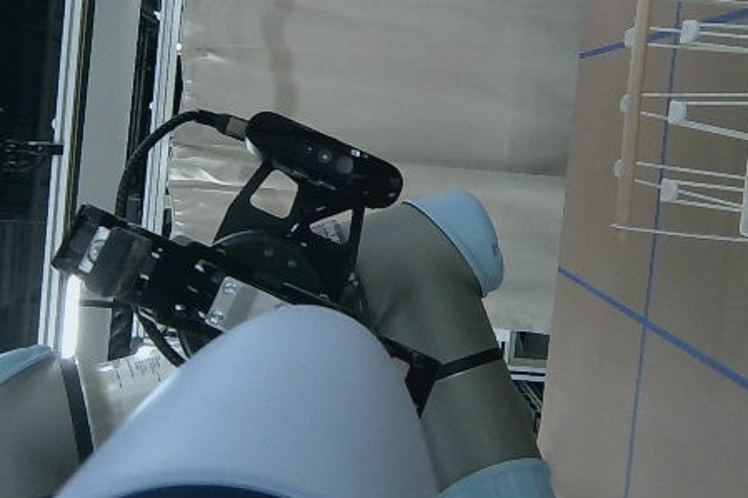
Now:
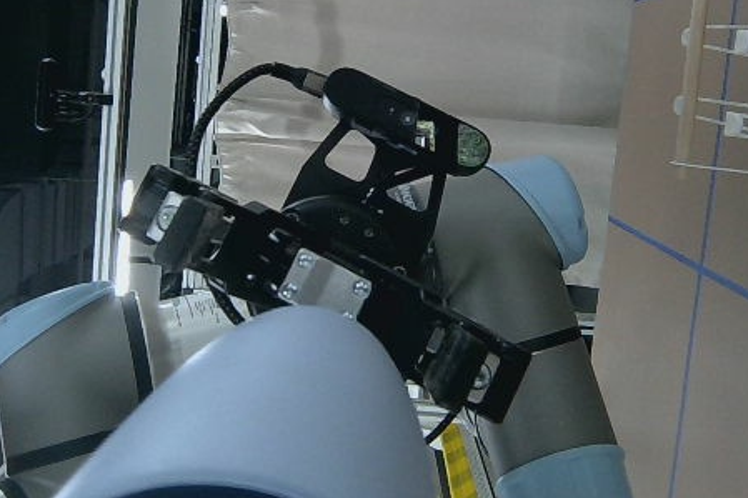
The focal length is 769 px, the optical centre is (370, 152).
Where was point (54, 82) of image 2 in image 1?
[3, 128]
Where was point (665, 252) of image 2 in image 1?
[611, 304]
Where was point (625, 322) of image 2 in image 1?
[574, 372]
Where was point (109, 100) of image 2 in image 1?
[59, 149]
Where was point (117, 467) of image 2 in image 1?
on the gripper
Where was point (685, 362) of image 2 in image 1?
[631, 414]
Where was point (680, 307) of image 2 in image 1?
[626, 359]
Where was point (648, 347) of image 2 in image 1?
[596, 398]
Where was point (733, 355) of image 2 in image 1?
[676, 409]
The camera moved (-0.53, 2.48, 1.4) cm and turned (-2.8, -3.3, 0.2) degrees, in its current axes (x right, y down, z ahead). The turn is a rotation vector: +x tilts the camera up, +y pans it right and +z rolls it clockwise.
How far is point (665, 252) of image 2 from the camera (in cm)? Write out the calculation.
Same point in image 1: (611, 304)
Lens distortion: small
Corrected for the turn = (611, 304) rotated by (2.8, 3.3, -0.2) degrees = (659, 267)
Shift in y = 267 - 252 = 15 px
Pixels from centre = 267 - 152 = 115 px
Depth = (focal length * move down - pixels from centre * move ahead) / shift = (769 * 2.48 - 115 * 1.4) / 15 = (1907.12 - 161) / 15 = 1746.12 / 15 = 116.4 cm
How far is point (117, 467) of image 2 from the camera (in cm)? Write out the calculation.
Same point in image 1: it moves with the camera, so can't triangulate
Depth: about 12.1 cm
